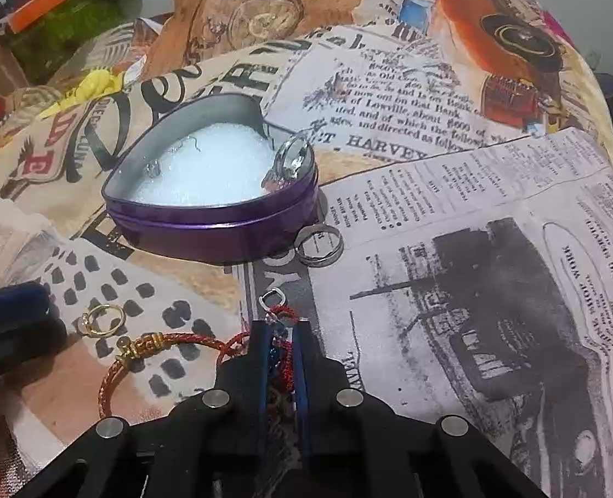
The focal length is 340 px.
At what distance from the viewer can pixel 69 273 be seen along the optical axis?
0.468 feet

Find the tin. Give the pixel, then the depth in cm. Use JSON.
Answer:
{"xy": [220, 227], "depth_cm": 13.4}

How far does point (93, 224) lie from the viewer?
0.543 feet

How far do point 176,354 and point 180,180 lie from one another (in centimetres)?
8.5

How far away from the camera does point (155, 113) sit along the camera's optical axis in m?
0.270

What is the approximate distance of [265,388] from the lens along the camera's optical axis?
3.29 inches

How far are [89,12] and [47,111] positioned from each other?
1149mm

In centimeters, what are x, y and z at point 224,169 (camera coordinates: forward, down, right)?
(16.3, -4.0, -4.1)

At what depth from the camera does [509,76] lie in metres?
0.370

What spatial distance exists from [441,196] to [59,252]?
0.220 metres

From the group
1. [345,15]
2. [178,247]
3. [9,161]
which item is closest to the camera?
[178,247]

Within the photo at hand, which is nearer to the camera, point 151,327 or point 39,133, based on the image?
point 151,327

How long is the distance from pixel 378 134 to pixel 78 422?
21.2 cm

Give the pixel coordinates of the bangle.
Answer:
[143,345]

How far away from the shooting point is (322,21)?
0.388 m

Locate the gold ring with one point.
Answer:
[102,319]

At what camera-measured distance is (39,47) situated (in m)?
0.978

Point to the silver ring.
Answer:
[319, 245]

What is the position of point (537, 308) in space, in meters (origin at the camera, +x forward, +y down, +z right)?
(0.122, 0.026, 0.102)

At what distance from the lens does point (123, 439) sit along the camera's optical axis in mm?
58

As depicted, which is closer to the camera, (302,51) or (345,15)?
(302,51)
